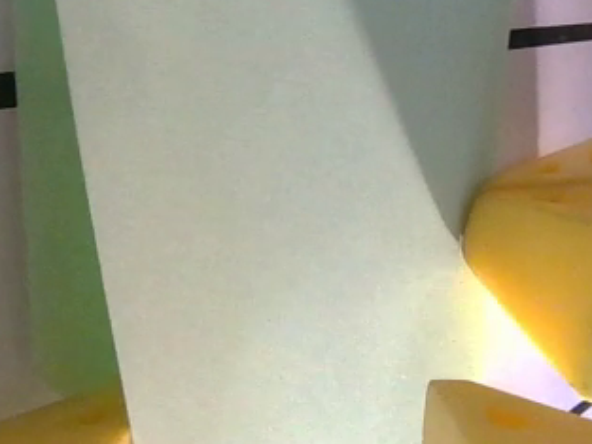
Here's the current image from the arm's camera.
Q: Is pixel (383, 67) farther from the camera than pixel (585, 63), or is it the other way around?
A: Farther: pixel (585, 63)
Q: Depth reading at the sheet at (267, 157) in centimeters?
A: That's 10.9 centimeters.
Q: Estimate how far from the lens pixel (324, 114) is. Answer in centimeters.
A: Roughly 11.5 centimeters.
